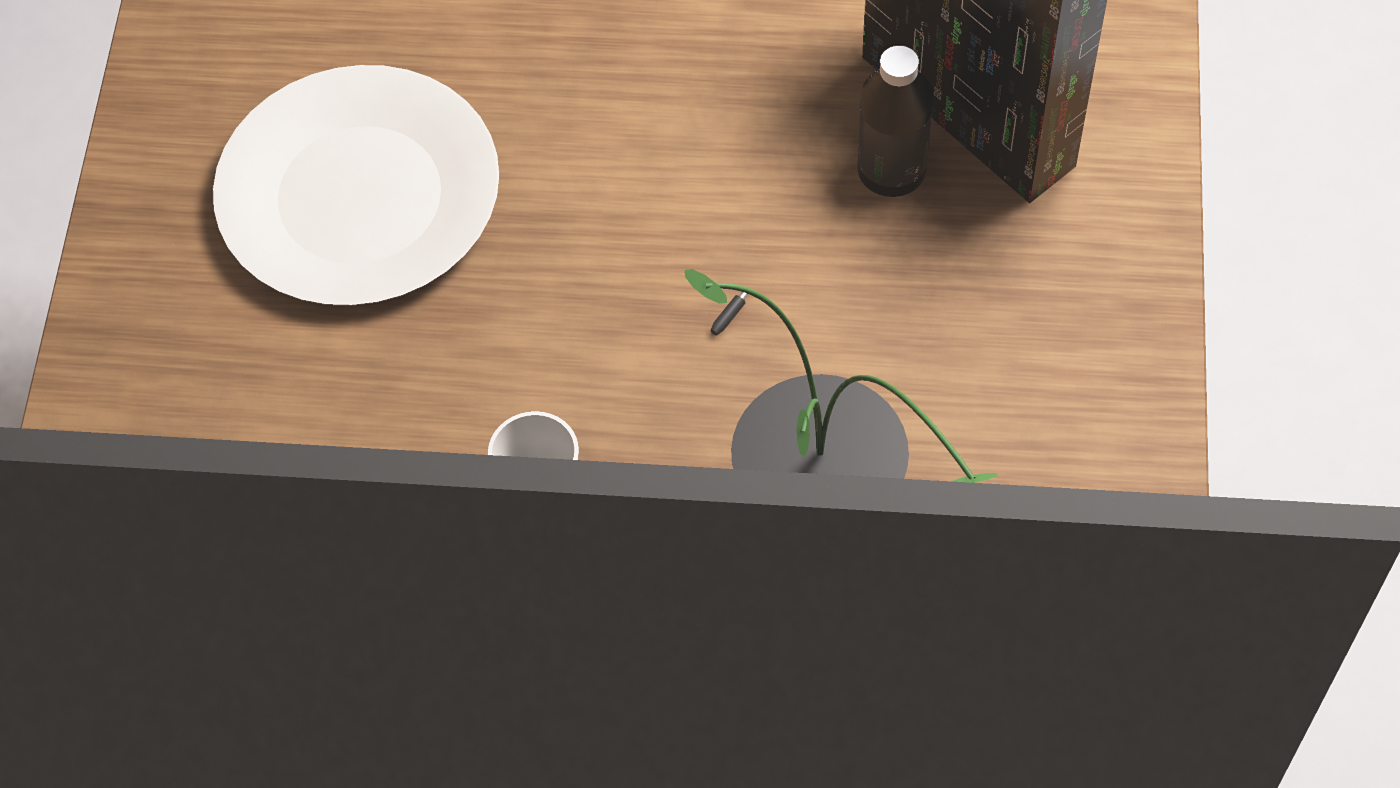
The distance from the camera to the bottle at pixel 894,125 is 2.00m.
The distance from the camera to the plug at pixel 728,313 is 2.02m.
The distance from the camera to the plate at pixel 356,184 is 2.10m.
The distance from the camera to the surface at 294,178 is 2.11m.
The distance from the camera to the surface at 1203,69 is 2.91m.
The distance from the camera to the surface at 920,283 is 2.05m.
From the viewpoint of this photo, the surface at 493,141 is 2.13m away.
